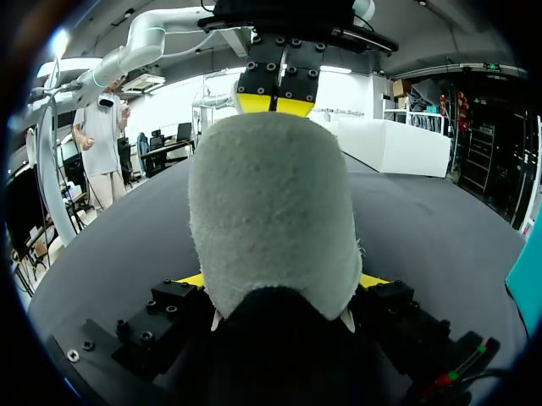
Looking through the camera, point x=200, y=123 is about 1.76 m away.
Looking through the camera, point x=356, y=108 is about 3.76 m away.
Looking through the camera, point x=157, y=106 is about 3.60 m away.
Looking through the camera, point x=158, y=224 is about 0.21 m away.
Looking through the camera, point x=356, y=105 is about 3.73 m away.
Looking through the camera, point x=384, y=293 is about 0.06 m away.
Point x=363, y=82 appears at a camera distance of 3.52 m.
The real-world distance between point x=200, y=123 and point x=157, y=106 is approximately 3.87 m.
